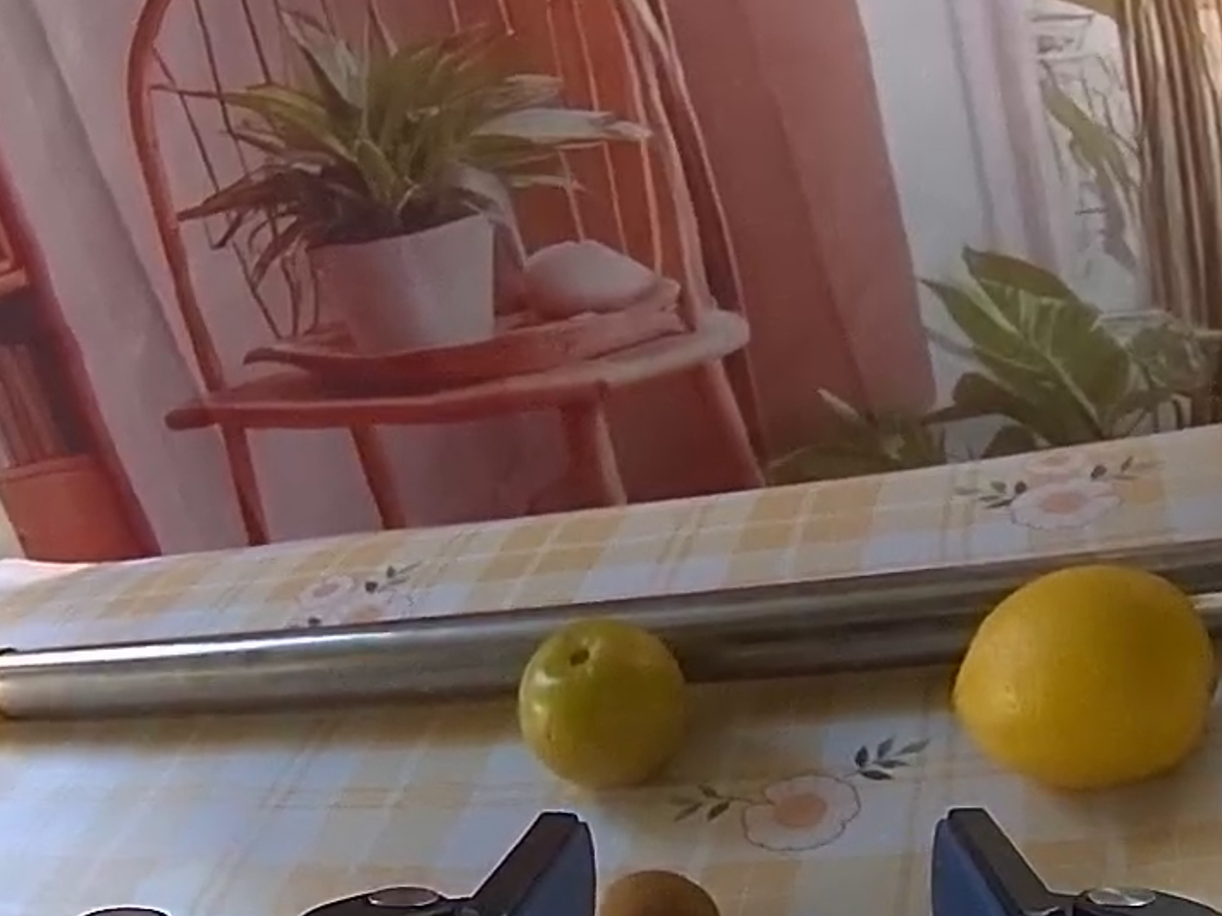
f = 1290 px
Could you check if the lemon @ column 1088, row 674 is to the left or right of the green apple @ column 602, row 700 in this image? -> right
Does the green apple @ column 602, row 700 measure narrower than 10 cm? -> Yep
